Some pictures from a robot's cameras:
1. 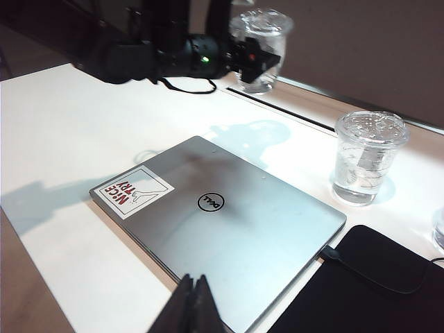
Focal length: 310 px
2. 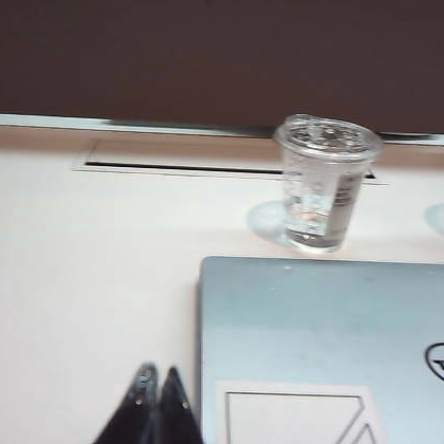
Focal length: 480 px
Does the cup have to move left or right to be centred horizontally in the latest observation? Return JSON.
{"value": "left"}
